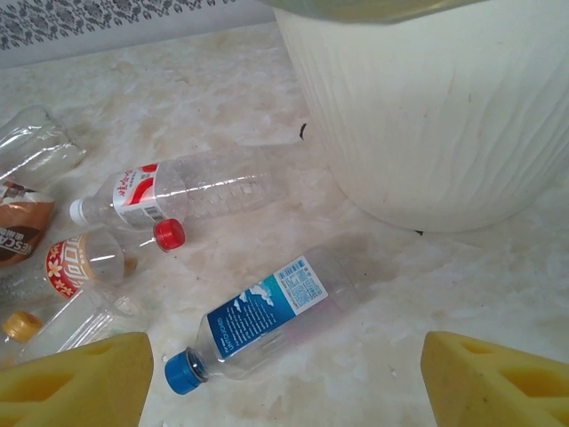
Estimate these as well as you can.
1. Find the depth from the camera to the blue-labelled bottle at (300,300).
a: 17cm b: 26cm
b
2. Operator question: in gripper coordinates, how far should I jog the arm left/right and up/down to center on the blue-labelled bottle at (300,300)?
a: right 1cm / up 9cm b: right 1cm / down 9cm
b
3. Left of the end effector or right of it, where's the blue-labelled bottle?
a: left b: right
b
